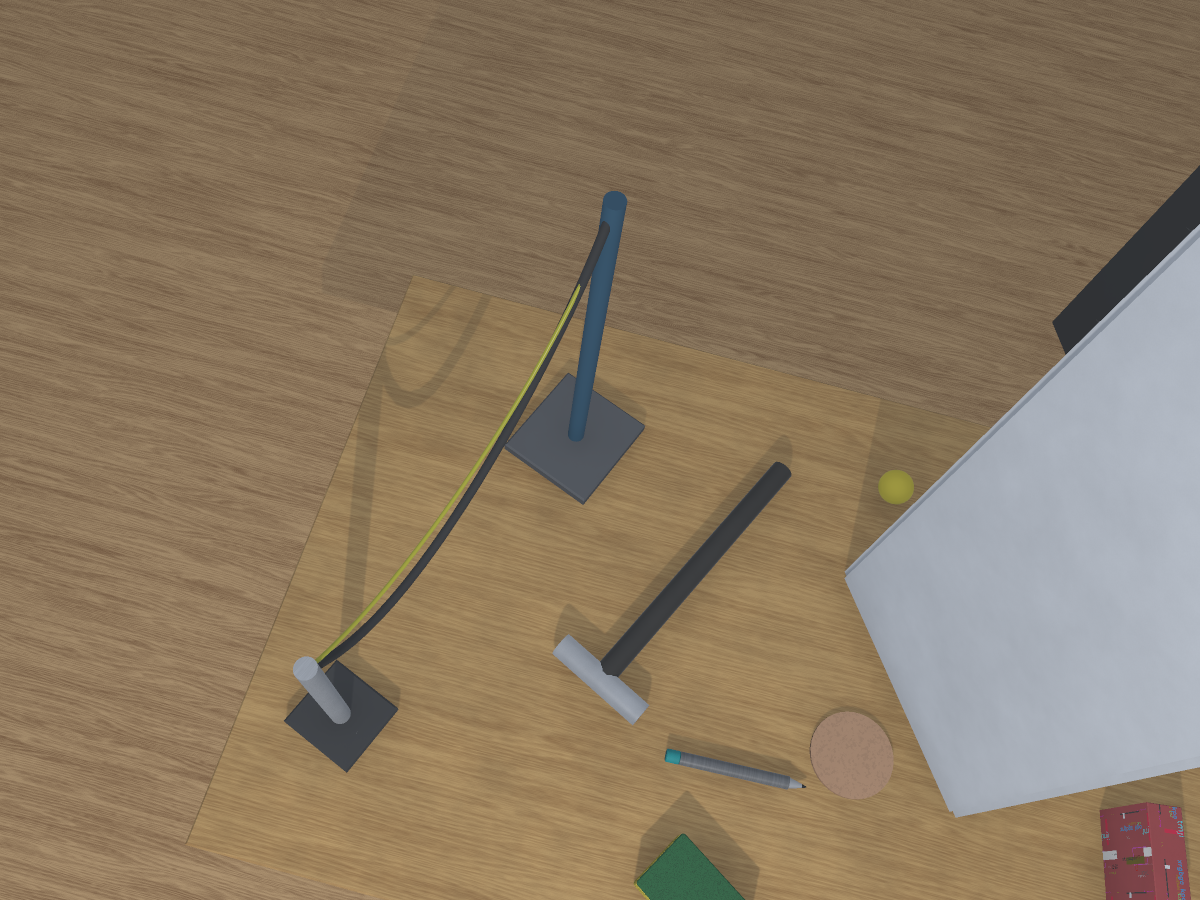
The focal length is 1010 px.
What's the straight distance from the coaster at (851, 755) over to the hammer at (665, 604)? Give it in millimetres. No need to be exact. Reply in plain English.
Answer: Measured in 3D, the distance from the coaster at (851, 755) to the hammer at (665, 604) is 245 millimetres.
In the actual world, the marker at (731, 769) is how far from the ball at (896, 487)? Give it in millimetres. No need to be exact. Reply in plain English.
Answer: The marker at (731, 769) and the ball at (896, 487) sit about 367 millimetres from each other.
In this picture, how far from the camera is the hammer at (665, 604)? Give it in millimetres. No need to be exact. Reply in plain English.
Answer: Seen from the camera, the hammer at (665, 604) lies at a depth of 1070 millimetres.
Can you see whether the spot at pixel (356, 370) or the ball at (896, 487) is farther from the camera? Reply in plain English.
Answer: As for the spot at pixel (356, 370) and the ball at (896, 487), the farther away is the spot at pixel (356, 370).
